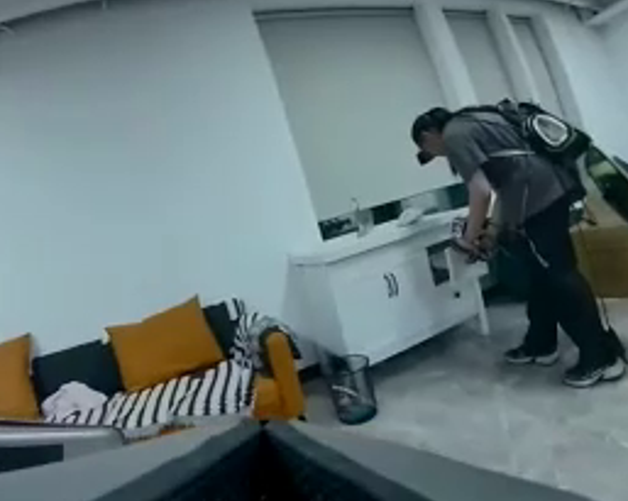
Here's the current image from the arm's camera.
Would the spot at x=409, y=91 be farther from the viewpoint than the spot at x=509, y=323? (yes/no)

yes

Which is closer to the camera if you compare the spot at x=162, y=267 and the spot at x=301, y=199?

the spot at x=162, y=267

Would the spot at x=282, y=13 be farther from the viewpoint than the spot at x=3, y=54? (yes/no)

yes

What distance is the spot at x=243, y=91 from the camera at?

2.16 meters

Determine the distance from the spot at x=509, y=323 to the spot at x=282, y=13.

2.67 meters

